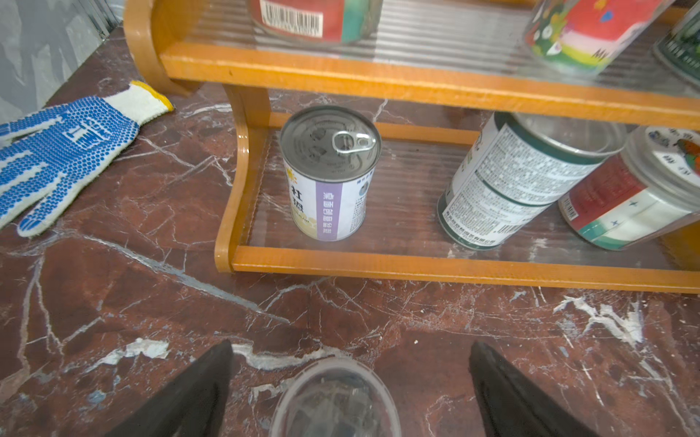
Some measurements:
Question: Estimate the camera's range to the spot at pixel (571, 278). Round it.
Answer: About 23 cm

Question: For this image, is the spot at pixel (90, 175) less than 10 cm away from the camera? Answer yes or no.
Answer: No

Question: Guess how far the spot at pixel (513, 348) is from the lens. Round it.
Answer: About 22 cm

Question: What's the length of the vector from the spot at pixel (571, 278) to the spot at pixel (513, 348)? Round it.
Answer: About 8 cm

